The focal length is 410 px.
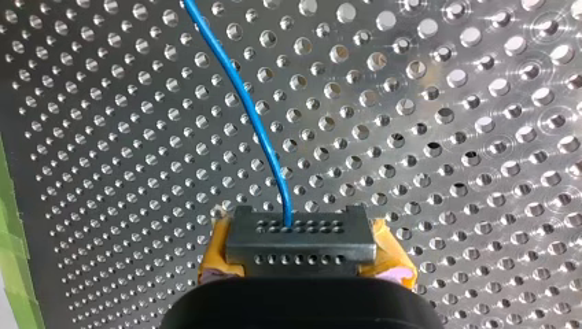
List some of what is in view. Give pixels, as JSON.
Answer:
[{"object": "blue cable", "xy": [257, 129]}]

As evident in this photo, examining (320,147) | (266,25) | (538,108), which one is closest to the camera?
(538,108)

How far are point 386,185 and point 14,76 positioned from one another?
10.73 inches

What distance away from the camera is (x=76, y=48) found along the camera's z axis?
271mm

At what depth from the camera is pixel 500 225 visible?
23.5cm

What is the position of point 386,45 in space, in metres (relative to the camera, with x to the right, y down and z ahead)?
(0.047, -0.065, 0.208)

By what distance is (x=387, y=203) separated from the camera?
0.25 metres

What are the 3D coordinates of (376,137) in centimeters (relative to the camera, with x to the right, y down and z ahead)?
(4.7, -2.2, 23.3)

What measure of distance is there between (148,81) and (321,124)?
0.12 meters

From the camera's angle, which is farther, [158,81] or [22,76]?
[22,76]

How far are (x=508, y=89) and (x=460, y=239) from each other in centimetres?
9.3

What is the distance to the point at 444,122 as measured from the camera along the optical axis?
217mm

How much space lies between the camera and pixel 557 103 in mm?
196

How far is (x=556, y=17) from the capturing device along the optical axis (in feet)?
0.59

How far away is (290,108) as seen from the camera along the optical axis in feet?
0.79

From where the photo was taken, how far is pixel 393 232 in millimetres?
259

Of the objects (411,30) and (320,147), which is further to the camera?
(320,147)

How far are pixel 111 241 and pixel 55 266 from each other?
94 millimetres
